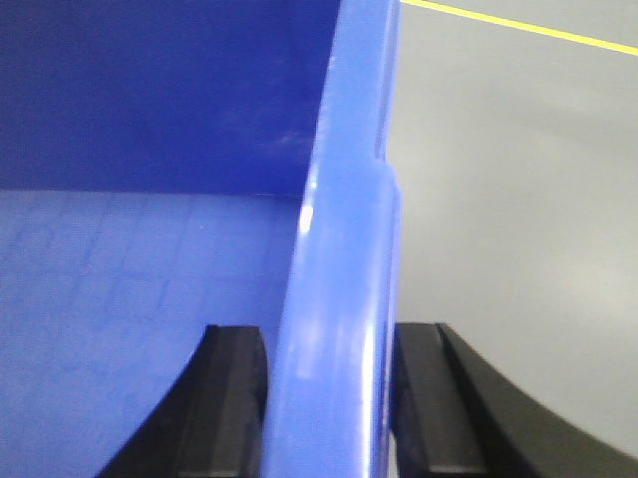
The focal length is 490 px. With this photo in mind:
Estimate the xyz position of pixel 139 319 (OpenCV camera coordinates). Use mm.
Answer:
(-103, 55, 287)

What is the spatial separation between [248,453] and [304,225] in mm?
47

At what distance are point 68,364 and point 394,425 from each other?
0.776 ft

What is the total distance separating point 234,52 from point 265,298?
5.60 inches

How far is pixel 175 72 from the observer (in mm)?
219

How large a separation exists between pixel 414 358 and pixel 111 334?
231 millimetres

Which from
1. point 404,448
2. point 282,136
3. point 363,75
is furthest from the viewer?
point 282,136

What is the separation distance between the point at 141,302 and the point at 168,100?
5.00 inches

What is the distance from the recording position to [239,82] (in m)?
0.221

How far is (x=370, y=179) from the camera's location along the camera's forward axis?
11.3 cm

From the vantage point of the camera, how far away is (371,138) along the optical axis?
10.6 centimetres

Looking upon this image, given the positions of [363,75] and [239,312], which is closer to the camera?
[363,75]

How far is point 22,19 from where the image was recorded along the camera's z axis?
0.243m

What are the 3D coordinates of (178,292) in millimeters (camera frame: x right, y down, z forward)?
(-84, 41, 300)

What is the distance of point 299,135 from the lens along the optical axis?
0.912 feet

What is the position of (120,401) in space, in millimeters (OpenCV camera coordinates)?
(-107, 96, 269)

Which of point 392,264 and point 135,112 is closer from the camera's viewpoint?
point 392,264

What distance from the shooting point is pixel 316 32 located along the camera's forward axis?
0.734 ft

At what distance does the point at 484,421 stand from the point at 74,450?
0.256 meters

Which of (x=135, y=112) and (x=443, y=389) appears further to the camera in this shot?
(x=135, y=112)

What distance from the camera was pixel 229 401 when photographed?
8.7cm

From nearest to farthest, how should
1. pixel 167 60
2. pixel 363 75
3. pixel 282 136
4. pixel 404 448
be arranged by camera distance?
1. pixel 404 448
2. pixel 363 75
3. pixel 167 60
4. pixel 282 136

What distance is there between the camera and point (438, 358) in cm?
10.0
